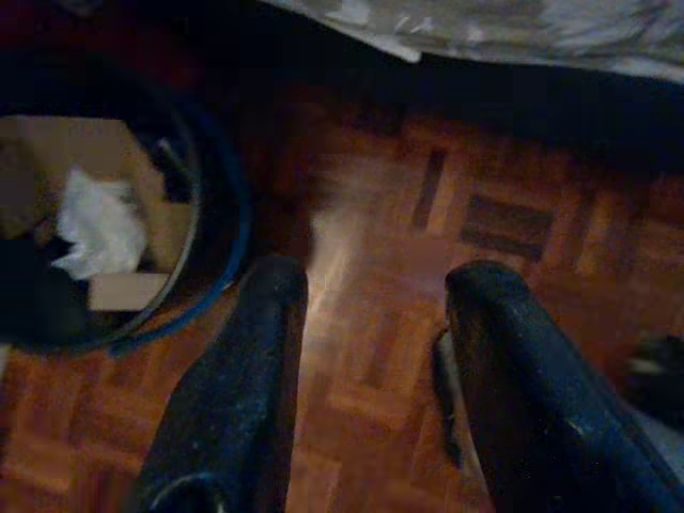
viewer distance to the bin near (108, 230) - 51.0 cm
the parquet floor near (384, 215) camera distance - 64.1 cm
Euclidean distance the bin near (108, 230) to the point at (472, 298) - 52.6 cm
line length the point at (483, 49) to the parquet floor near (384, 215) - 29.4 cm
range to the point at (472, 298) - 8.6 cm
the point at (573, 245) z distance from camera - 61.6 cm
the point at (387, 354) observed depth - 63.8 cm
